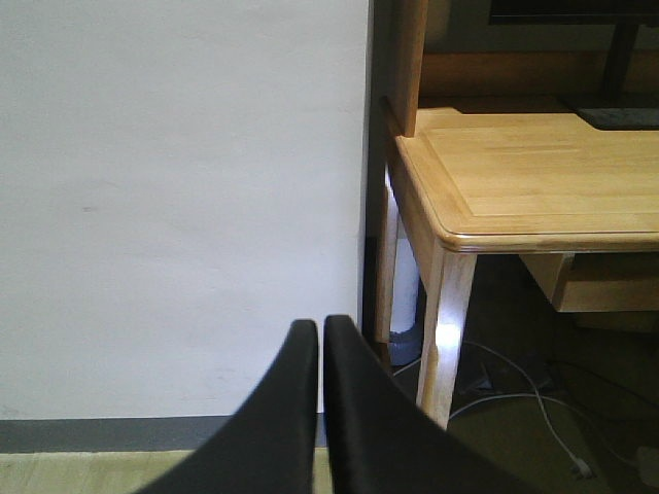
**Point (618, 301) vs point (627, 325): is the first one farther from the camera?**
No

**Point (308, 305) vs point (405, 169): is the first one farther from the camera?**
Yes

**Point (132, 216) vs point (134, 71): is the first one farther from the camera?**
Yes

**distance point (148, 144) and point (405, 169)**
15.5 inches

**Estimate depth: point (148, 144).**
31.0 inches

